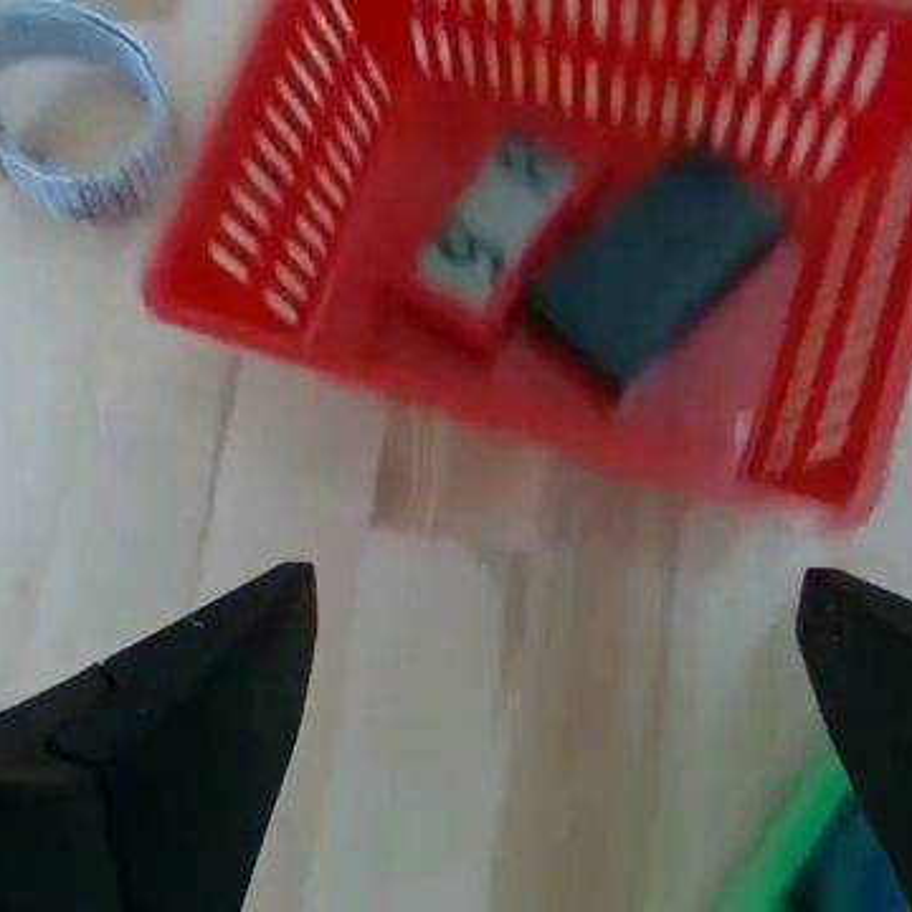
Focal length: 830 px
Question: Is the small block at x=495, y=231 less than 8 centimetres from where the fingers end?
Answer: no

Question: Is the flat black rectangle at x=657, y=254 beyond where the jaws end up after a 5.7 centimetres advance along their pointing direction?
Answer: yes

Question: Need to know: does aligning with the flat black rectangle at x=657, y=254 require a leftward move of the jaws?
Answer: no

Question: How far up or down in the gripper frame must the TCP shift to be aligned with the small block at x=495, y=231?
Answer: up 3.7 centimetres

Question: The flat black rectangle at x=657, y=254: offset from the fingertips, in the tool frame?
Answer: right 3.2 centimetres, up 3.2 centimetres, forward 11.3 centimetres

